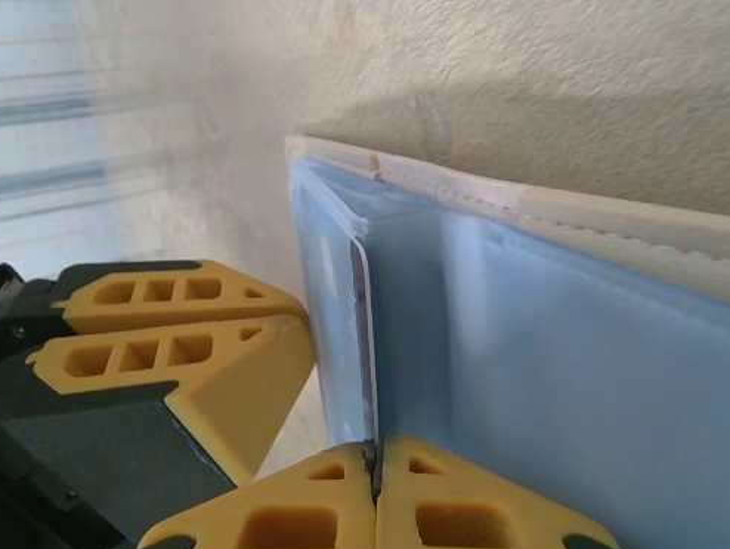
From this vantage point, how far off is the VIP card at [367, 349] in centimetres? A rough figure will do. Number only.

10

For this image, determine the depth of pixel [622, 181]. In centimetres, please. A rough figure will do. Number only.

7

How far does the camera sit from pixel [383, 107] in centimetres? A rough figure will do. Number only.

12

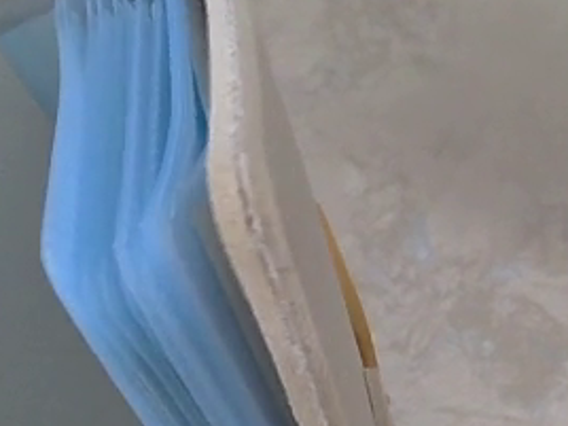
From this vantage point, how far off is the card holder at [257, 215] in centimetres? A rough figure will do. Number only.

7

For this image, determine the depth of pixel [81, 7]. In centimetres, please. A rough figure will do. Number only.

10

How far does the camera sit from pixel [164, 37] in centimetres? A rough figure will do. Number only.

9

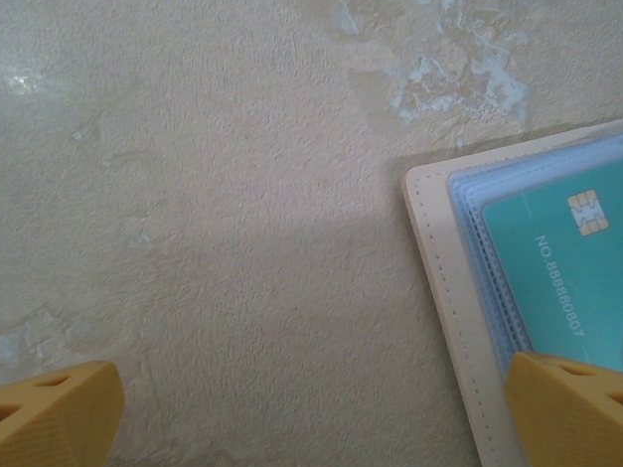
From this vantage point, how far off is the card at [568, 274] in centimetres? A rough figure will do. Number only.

10

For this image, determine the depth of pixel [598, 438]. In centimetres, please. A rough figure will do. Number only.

7

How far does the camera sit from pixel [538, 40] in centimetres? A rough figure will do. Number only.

12

